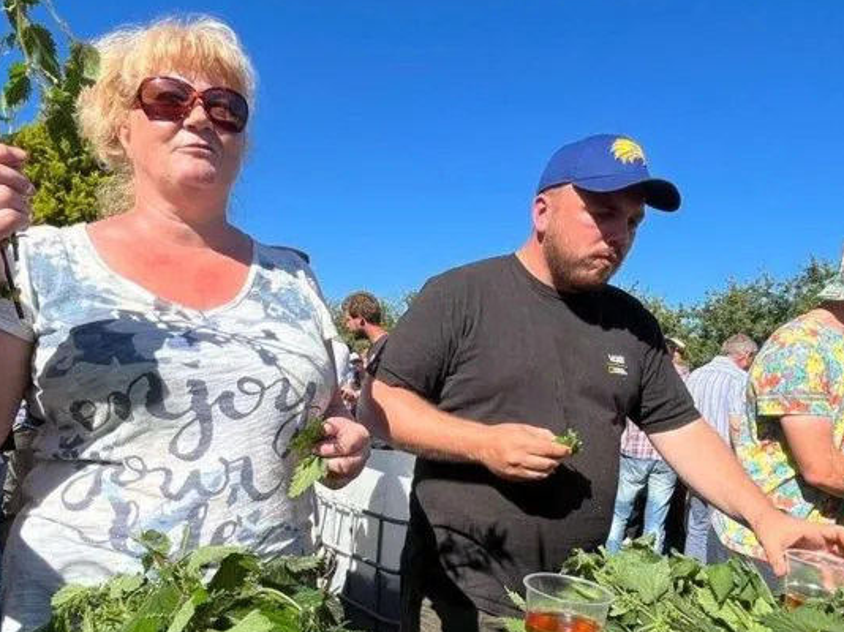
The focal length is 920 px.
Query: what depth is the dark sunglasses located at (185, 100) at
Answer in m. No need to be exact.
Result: 1.1 meters
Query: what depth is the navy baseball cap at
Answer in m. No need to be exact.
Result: 1.5 meters
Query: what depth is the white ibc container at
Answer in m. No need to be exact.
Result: 2.4 meters
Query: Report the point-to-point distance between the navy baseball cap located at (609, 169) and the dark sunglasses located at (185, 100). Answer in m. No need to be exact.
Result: 0.7 meters
